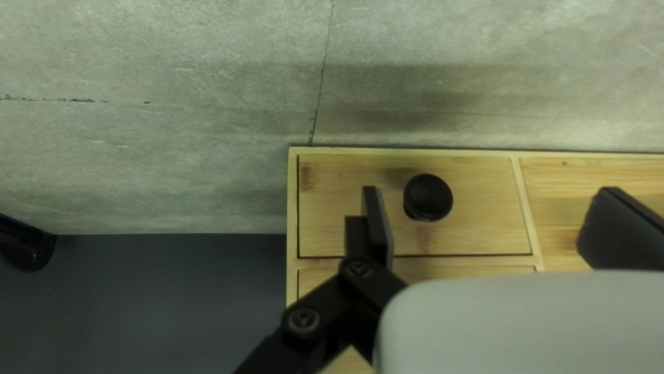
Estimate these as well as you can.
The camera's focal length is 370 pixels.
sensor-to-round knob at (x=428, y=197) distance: 8.8 inches
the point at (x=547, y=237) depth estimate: 9.8 inches
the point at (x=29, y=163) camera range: 10.7 inches
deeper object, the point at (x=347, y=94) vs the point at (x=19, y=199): the point at (x=19, y=199)
